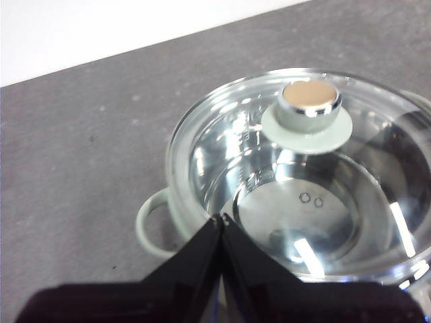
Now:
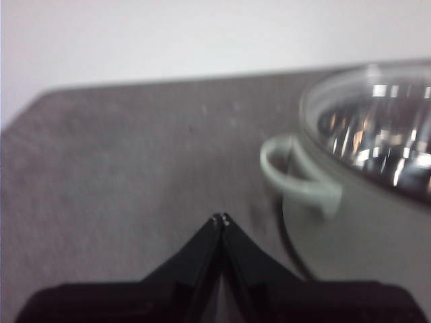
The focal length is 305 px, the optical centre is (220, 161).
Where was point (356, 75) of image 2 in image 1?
[223, 94]
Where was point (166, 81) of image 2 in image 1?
[55, 71]
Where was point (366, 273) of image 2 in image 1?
hidden
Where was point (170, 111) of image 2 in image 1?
[66, 117]
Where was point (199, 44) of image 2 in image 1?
[79, 24]
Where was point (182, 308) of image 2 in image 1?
on the gripper
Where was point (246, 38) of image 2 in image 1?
[130, 9]
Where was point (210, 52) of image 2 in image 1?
[94, 30]
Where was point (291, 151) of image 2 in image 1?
[165, 205]
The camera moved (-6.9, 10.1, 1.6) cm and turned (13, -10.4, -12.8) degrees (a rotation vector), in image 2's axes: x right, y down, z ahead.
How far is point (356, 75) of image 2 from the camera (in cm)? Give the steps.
In image 1: (223, 94)
Lens distortion: small
Without the rotation = (223, 94) rotated by (-13, 10.4, 12.8) degrees = (285, 172)
Disparity in y = 172 - 75 = 97 px
Pixels from centre = 172 - 161 = 11 px
Depth = (focal length × move down - pixels from centre × move ahead) / disparity = (305 × 10.1 - 11 × 1.6) / 97 = (3080.5 - 17.6) / 97 = 3062.9 / 97 = 31.6 cm
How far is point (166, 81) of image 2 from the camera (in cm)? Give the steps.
In image 1: (55, 71)
Lens distortion: small
Without the rotation = (55, 71) rotated by (-13, 10.4, 12.8) degrees = (140, 122)
Disparity in y = 122 - 81 = 41 px
Pixels from centre = 122 - 161 = -39 px
Depth = (focal length × move down - pixels from centre × move ahead) / disparity = (305 × 10.1 - (-39) × 1.6) / 41 = (3080.5 - (-62.4)) / 41 = 3142.9 / 41 = 76.7 cm
